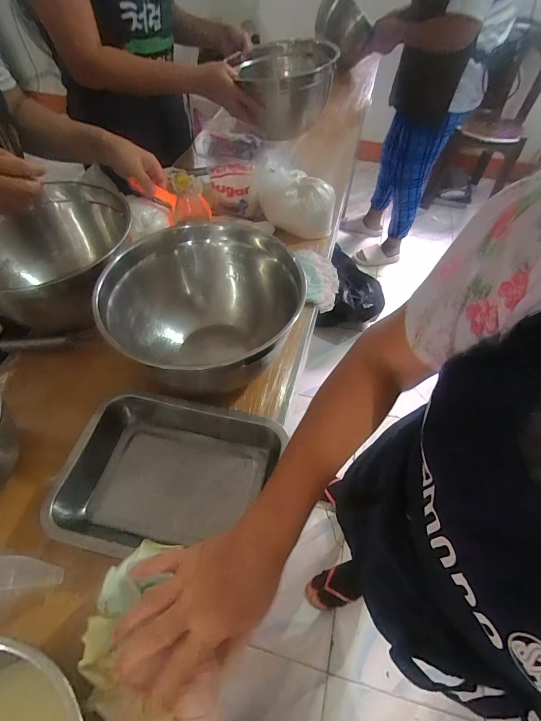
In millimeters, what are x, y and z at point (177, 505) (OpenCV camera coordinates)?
(-118, 183, 439)

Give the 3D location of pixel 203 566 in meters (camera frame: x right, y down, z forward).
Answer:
(-0.054, 0.166, 0.280)

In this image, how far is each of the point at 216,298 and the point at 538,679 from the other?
556 mm

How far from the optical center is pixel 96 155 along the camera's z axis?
2.410ft

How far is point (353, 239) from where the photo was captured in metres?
1.964

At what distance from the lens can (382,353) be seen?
1.075 feet

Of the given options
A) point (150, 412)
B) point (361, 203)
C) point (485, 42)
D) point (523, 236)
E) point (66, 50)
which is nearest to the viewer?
point (523, 236)

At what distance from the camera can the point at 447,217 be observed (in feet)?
7.015

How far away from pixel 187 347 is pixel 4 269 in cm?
32.8

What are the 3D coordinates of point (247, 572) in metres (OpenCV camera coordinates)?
(-0.018, 0.170, 0.278)

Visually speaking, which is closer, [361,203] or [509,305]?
[509,305]

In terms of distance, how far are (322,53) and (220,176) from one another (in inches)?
18.59

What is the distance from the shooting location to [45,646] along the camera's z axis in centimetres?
36.9

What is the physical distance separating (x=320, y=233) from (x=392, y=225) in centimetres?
107.0

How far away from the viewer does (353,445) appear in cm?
32.2

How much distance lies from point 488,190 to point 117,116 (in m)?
2.221

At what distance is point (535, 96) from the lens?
1.693 m

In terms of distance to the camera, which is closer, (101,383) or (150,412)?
(150,412)

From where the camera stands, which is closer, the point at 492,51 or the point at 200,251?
the point at 200,251

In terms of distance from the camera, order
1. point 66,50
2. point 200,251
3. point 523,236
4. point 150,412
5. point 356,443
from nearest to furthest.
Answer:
1. point 523,236
2. point 356,443
3. point 150,412
4. point 200,251
5. point 66,50

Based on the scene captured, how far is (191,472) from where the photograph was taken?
460 mm

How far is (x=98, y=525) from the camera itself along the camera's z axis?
41.9 cm

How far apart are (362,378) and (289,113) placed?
0.712 m
